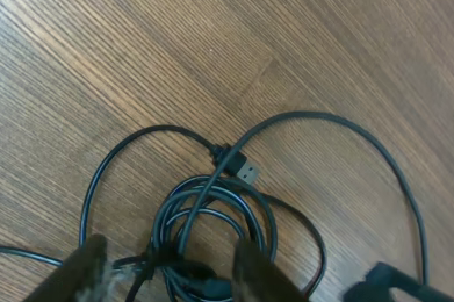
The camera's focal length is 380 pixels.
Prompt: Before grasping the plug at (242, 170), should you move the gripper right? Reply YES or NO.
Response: YES

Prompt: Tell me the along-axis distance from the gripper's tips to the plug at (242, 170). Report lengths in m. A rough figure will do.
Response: 0.14 metres

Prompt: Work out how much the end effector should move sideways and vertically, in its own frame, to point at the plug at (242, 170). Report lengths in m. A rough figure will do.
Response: 0.04 metres to the right; 0.07 metres down

